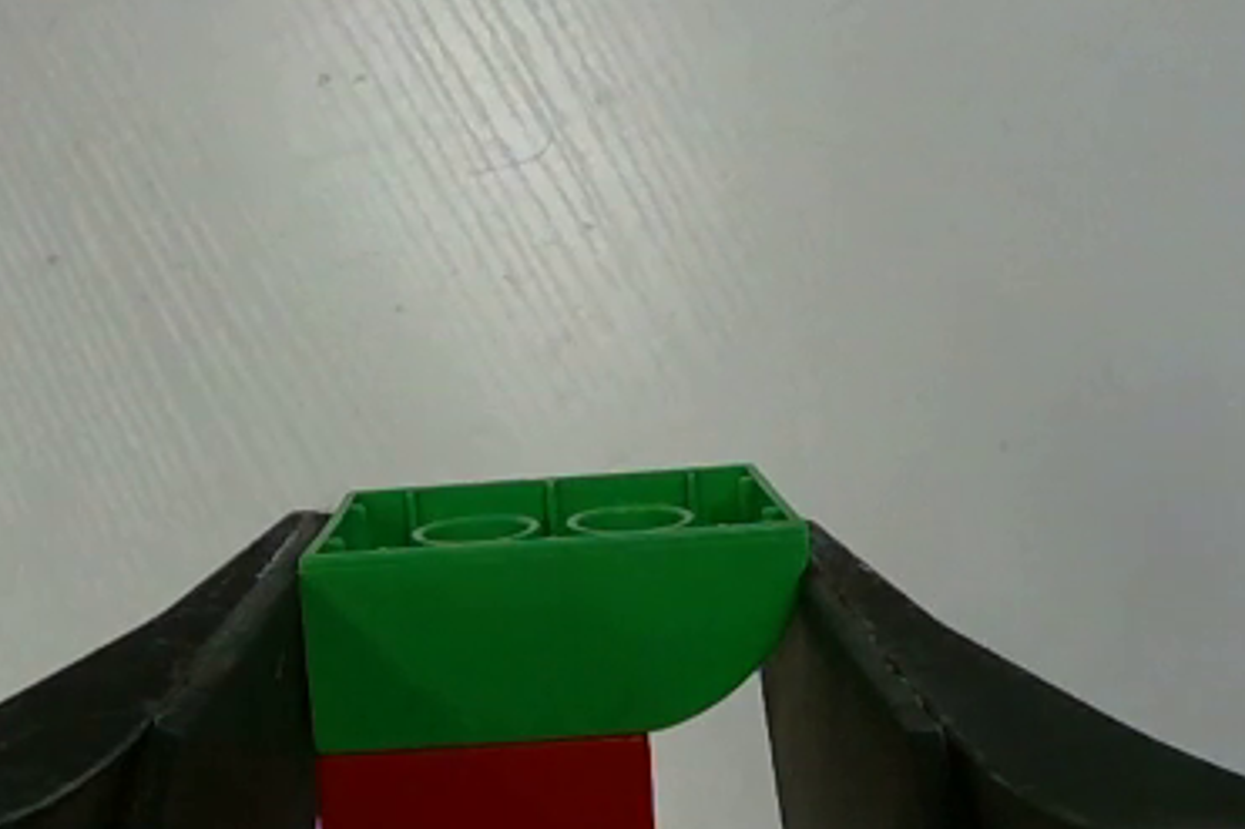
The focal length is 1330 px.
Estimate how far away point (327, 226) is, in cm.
27.7
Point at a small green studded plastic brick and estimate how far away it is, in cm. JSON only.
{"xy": [552, 609], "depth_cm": 12.2}
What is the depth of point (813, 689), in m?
0.117
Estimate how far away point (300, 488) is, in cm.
26.8
